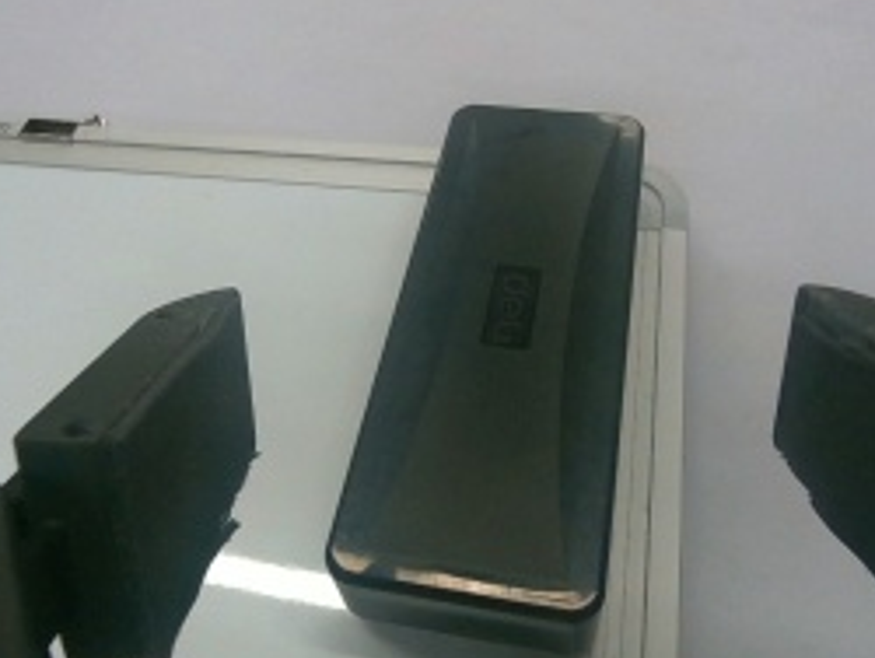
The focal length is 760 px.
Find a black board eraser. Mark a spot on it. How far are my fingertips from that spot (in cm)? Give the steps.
Where the fingertips would meet: pixel (521, 386), depth ≈ 11.2 cm
Black board eraser: pixel (470, 544), depth ≈ 13.6 cm
Forward = object depth - fingertip depth = 13.6 - 11.2 = 2.4 cm
Right of the fingertips ≈ -0.7 cm
Down from the fingertips ≈ 2.9 cm
Straight-line distance = sqrt(forward^2 + right^2 + down^2) = sqrt(2.4^2 + (-0.7)^2 + 2.9^2) = 3.8 cm
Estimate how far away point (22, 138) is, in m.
0.245
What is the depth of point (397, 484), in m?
0.142
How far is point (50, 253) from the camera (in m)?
0.222
